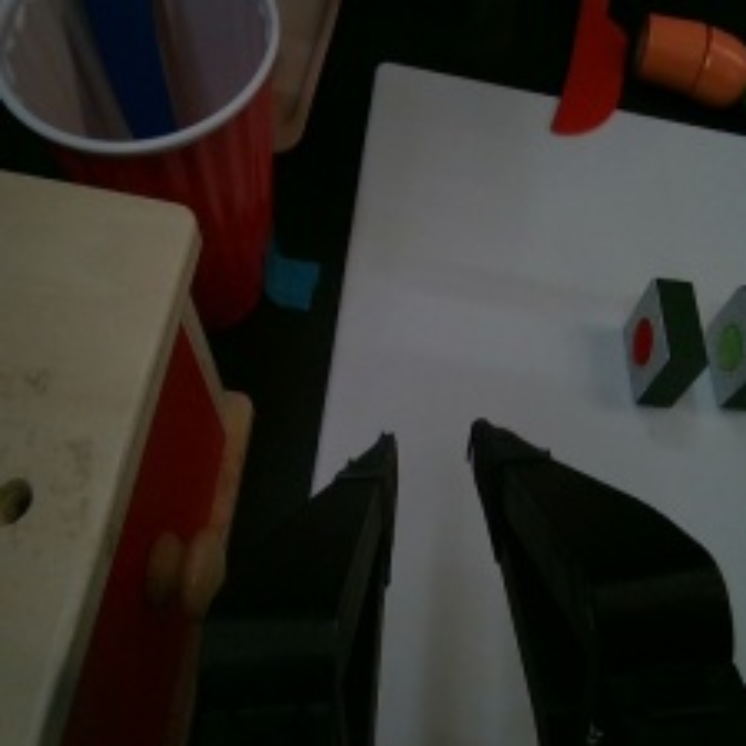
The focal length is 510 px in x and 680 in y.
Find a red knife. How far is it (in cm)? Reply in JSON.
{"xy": [591, 94], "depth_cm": 33.8}
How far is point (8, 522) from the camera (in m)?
0.121
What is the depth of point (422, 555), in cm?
22.0
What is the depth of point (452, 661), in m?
0.206
